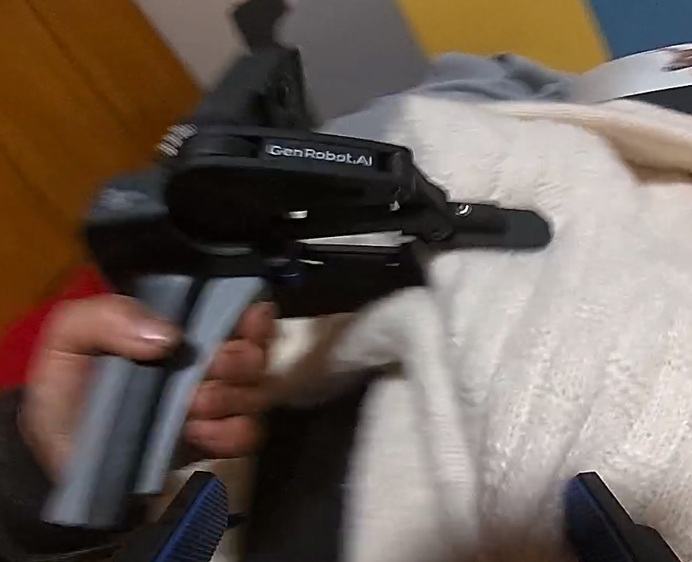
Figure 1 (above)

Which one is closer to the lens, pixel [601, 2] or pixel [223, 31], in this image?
pixel [601, 2]
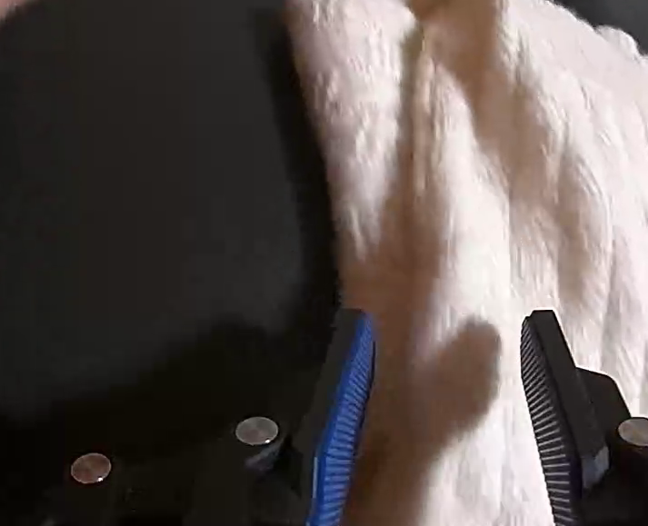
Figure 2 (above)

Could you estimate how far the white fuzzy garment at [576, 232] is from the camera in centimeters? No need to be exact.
approximately 16 cm
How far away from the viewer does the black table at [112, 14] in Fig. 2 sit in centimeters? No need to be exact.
approximately 18 cm
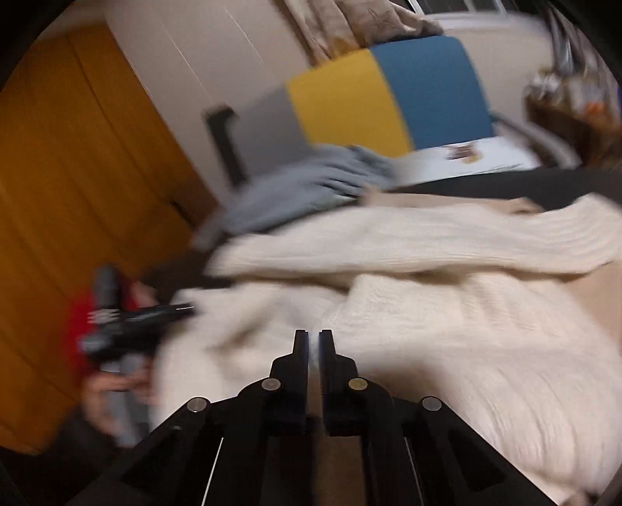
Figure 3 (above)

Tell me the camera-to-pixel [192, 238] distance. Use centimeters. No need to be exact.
approximately 129 cm
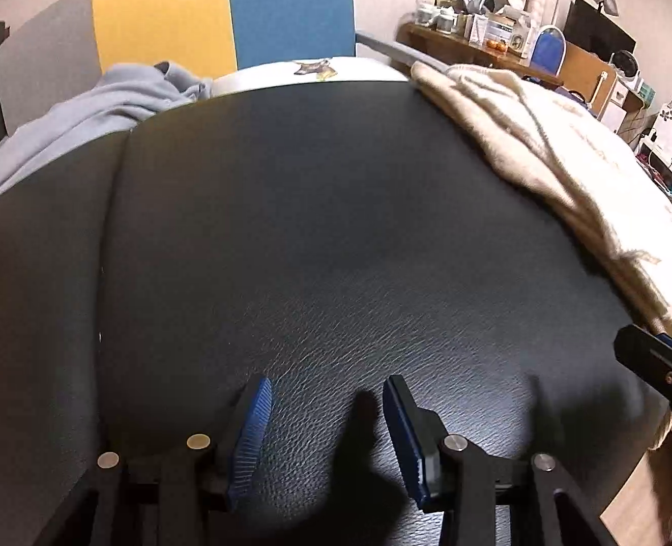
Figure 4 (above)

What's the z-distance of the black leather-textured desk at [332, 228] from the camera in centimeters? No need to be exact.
approximately 20 cm
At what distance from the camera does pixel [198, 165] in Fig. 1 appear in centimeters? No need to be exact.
approximately 15 cm
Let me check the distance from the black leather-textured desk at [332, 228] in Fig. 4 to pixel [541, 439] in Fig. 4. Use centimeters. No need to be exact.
approximately 18 cm
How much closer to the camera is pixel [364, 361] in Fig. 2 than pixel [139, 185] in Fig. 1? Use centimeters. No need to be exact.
4 cm
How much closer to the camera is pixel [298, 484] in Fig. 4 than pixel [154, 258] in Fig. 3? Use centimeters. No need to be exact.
96 cm
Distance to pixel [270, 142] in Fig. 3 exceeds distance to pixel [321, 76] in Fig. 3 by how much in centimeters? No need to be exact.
approximately 24 cm
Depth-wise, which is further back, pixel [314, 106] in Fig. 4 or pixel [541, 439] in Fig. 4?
pixel [314, 106] in Fig. 4
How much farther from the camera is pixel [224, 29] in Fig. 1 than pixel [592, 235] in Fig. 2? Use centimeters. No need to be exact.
123 cm
